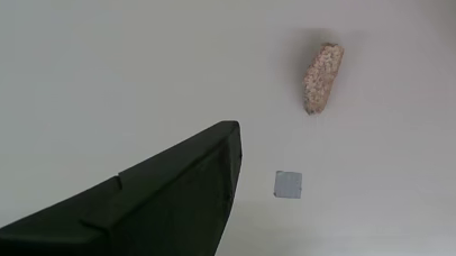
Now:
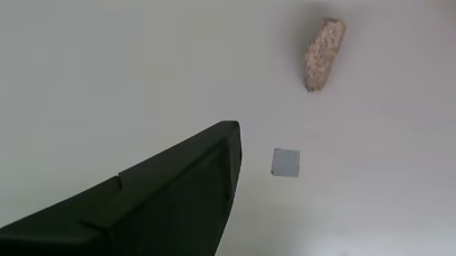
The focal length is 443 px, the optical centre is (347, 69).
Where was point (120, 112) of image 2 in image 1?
[127, 138]
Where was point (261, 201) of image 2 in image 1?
[264, 223]
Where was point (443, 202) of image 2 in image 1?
[443, 220]
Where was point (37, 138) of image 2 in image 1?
[47, 165]
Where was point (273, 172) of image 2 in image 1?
[276, 194]
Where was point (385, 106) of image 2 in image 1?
[384, 126]
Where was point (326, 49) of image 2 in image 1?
[324, 73]
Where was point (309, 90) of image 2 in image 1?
[309, 113]
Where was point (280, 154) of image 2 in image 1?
[282, 176]
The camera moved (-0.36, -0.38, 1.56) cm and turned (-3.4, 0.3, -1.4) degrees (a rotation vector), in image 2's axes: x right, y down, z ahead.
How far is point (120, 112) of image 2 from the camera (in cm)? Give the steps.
Match in image 1: (127, 138)
Lens distortion: small
With the camera's turn undone = (127, 138) rotated by (3.4, -0.3, 1.4) degrees = (124, 106)
Shift in y = 106 − 112 = -6 px, too small to triangulate
Depth ≈ 37.8 cm
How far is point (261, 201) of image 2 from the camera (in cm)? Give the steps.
Match in image 1: (264, 223)
Lens distortion: small
With the camera's turn undone = (264, 223) rotated by (3.4, -0.3, 1.4) degrees = (260, 192)
Shift in y = 192 − 201 = -9 px, too small to triangulate
Depth ≈ 39.9 cm
